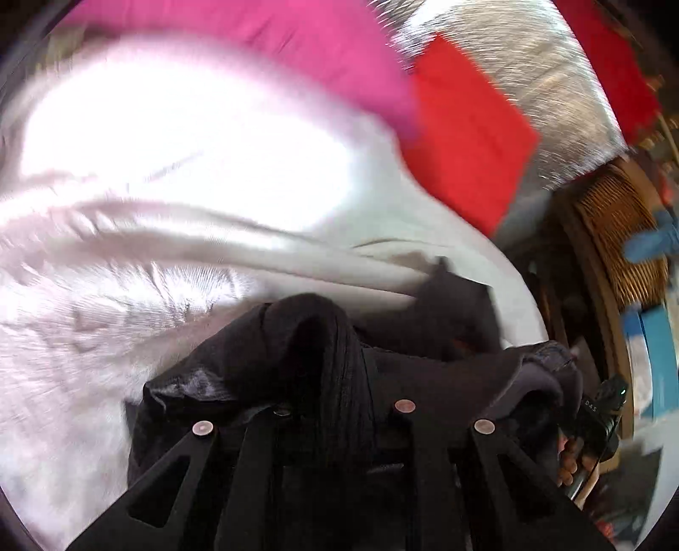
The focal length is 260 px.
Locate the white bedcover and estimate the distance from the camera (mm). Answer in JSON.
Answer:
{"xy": [191, 148], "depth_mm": 148}

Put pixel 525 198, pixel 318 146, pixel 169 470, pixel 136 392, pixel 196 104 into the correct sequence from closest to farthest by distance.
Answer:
pixel 169 470
pixel 136 392
pixel 196 104
pixel 318 146
pixel 525 198

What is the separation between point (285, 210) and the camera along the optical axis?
19.2cm

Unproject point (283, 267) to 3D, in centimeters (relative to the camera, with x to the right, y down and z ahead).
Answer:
(-3.9, -1.6, 18.5)

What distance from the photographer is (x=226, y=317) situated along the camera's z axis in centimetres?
14.4

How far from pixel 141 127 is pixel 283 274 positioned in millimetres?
163

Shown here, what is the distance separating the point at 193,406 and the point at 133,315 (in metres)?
0.060

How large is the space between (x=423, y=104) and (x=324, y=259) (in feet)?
1.320

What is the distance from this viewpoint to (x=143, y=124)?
0.400ft

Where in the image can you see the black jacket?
(340, 372)

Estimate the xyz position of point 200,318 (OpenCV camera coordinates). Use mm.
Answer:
(-79, 17, 135)

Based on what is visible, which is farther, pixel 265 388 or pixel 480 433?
pixel 265 388

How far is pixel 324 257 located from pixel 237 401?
134 mm

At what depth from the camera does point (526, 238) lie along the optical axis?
858mm

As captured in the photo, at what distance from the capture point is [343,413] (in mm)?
76

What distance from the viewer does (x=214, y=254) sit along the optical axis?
0.156m

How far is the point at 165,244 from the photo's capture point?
13.9cm

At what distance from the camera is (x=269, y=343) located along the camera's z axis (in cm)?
9.9

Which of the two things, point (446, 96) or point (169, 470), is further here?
point (446, 96)
